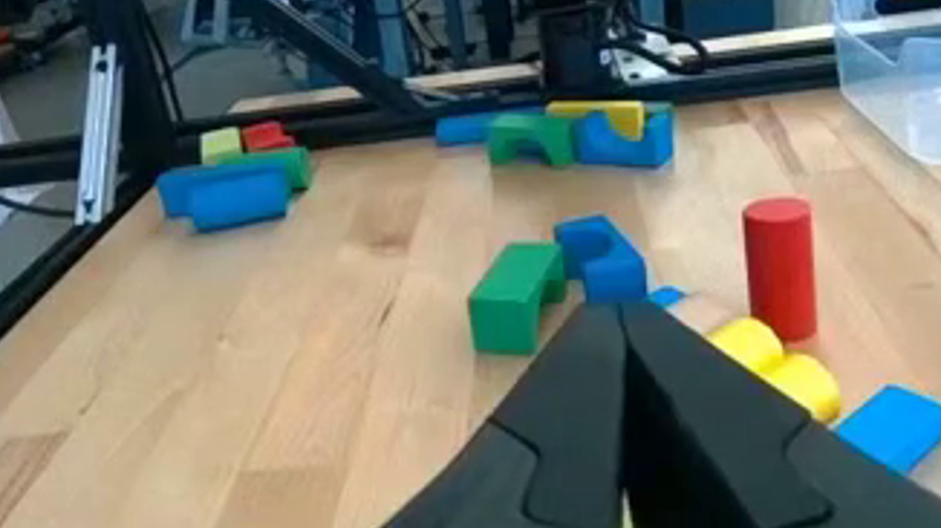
If the blue block @ [893, 428] and the green block @ [526, 281] swapped places, which one would move leftward in the picture, the blue block @ [893, 428] or the green block @ [526, 281]? Answer: The blue block.
Going to the blue block @ [893, 428] and then back again, does the gripper move leftward first, in the camera's view? Answer: No.
If this image were projected onto a thin translucent screen, which side of the green block @ [526, 281] would the red cylinder @ [777, 217] seem to be on, right or left, to someone standing behind the screen? Answer: Left.
